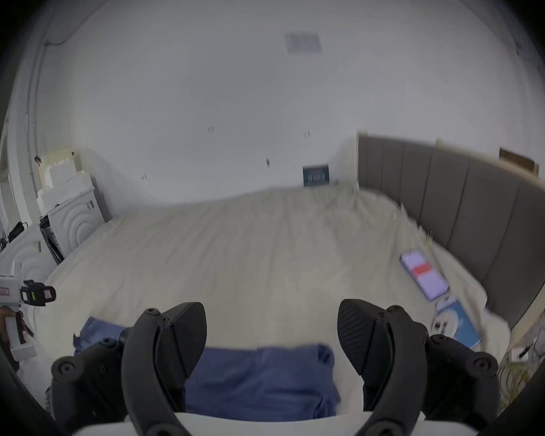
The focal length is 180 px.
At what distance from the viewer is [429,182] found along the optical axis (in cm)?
41.4

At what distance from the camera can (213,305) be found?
0.389 metres

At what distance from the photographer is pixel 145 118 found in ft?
3.167

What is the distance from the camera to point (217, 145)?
1.076 meters

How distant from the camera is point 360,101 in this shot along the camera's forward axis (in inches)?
36.29

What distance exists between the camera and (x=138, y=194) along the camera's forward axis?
3.996ft

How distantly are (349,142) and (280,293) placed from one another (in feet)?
3.472

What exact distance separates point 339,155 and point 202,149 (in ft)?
2.981

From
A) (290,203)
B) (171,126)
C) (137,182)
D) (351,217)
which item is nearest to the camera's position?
(351,217)

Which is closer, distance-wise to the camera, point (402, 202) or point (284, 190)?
point (402, 202)

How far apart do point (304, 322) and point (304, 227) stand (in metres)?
0.371

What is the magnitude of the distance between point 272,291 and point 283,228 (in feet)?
0.968

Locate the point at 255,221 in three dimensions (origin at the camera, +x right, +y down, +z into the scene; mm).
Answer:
(-70, 16, 749)

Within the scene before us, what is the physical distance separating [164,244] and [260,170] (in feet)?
2.438

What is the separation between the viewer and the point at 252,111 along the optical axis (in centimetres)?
98.5

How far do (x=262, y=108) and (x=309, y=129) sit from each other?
1.063 feet

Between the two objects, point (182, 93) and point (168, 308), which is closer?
point (168, 308)

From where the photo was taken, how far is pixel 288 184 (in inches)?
46.63

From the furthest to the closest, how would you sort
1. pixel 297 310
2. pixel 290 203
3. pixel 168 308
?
pixel 290 203 > pixel 168 308 > pixel 297 310

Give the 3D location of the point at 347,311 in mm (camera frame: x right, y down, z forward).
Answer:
(48, 59, 98)

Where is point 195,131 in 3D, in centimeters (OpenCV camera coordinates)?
(-50.6, -57.1, 103.2)

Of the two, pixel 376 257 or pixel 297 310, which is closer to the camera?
pixel 297 310

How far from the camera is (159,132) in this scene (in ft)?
3.348
